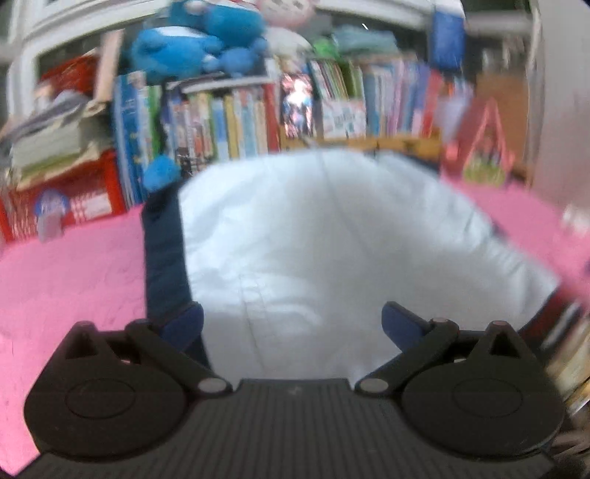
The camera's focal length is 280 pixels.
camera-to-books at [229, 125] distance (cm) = 55.2
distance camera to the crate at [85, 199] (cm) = 43.7
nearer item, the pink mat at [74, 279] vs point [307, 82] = pink mat at [74, 279]
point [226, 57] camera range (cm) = 48.2
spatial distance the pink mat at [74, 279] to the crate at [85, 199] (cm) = 27.0
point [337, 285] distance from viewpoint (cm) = 23.8
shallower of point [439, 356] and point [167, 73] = point [439, 356]
